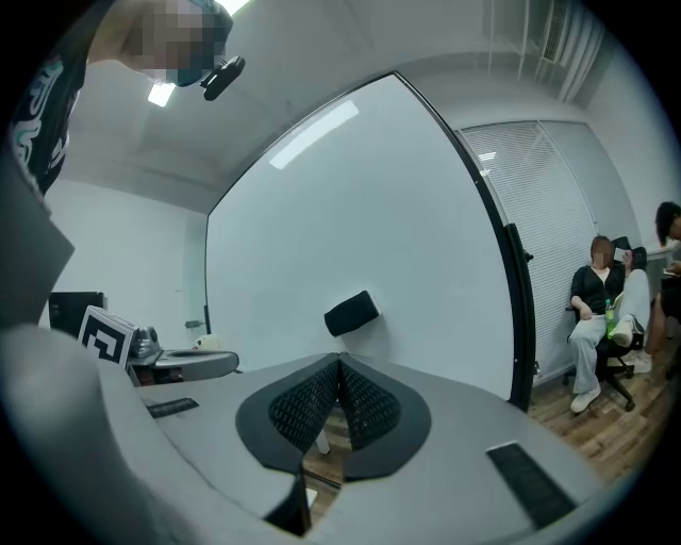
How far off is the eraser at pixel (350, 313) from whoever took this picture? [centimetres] 28.1 centimetres
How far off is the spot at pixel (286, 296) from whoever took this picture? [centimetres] 40.6 centimetres
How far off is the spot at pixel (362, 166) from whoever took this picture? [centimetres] 32.2 centimetres
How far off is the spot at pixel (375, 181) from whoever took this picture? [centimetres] 30.7 centimetres
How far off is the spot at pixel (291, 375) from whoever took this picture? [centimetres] 7.4 centimetres
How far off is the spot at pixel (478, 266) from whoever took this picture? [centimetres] 21.3 centimetres
